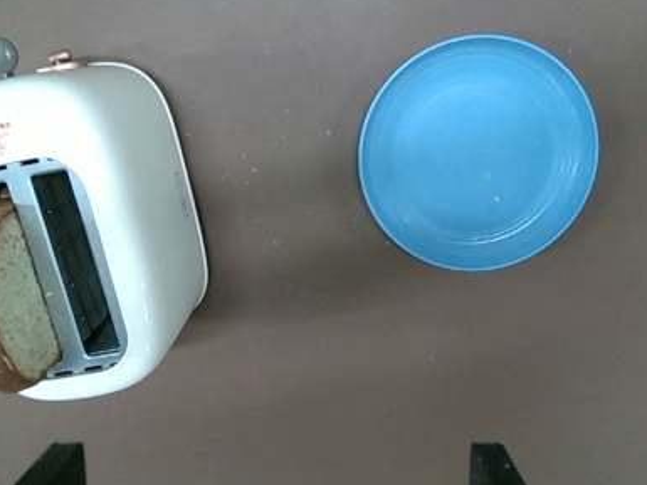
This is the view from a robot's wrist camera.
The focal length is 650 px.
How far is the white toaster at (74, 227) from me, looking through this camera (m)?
From the lens, the white toaster at (74, 227) is about 0.460 m away.
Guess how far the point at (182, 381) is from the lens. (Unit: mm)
The range from the camera to the point at (182, 381) is 632 mm.
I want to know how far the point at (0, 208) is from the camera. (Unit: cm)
In this image, the depth of the point at (0, 208) is roughly 41.2 cm.
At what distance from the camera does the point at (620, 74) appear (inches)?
The point at (620, 74) has a depth from the camera of 21.1 in.
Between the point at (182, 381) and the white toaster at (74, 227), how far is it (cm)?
The white toaster at (74, 227) and the point at (182, 381) are 22.8 cm apart.
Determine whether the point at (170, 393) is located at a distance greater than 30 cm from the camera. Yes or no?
Yes
